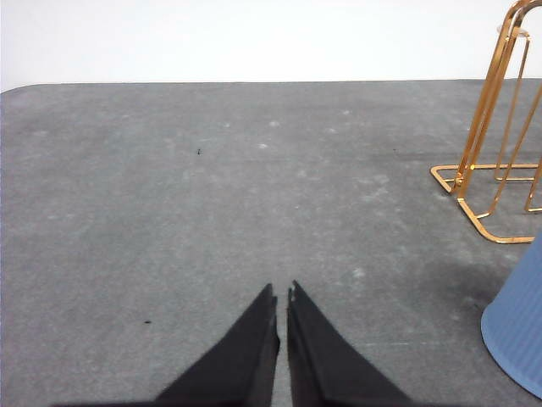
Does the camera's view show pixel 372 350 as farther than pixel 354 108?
No

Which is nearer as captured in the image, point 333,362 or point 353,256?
point 333,362

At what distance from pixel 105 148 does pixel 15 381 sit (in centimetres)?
31.0

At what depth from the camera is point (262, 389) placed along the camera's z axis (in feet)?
0.283

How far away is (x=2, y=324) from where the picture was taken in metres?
0.249

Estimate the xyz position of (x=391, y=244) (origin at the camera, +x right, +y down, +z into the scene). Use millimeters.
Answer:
(91, 35, 321)

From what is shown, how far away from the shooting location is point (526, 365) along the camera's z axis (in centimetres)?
21.5

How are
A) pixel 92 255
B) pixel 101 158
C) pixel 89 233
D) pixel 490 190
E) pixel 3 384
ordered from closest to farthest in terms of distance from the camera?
pixel 3 384, pixel 92 255, pixel 89 233, pixel 490 190, pixel 101 158

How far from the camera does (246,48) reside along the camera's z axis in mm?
680

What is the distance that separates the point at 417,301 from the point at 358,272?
4.5 centimetres

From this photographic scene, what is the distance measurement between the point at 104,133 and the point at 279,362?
0.408 metres

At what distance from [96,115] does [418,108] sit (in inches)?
18.93

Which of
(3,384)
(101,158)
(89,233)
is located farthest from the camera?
(101,158)

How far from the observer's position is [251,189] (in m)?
0.394

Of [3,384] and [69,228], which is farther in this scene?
[69,228]

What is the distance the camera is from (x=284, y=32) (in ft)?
2.195

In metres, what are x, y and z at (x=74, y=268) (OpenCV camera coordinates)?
(-0.158, 0.050, 0.294)

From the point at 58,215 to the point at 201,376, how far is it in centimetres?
33.5

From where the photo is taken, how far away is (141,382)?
217 mm

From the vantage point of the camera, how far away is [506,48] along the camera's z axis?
0.297 m

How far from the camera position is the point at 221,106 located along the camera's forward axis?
23.68 inches

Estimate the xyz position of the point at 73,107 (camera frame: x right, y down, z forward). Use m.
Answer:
(-0.317, -0.146, 0.589)

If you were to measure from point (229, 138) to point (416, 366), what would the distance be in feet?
1.177
